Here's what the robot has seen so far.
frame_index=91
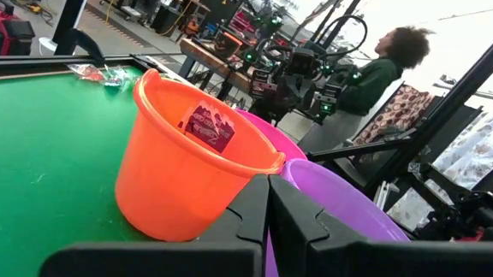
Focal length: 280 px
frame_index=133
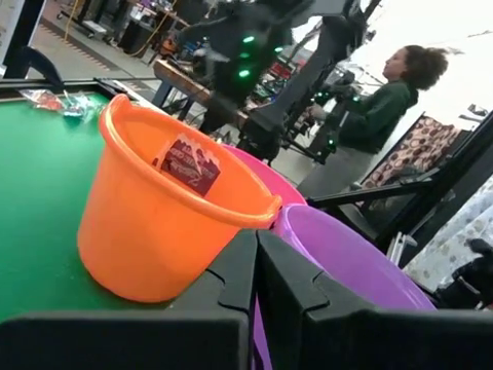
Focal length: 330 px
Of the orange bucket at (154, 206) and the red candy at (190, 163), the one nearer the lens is the orange bucket.
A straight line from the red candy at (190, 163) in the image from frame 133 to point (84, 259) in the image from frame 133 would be 146 mm long.
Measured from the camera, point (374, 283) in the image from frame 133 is 371 mm away.
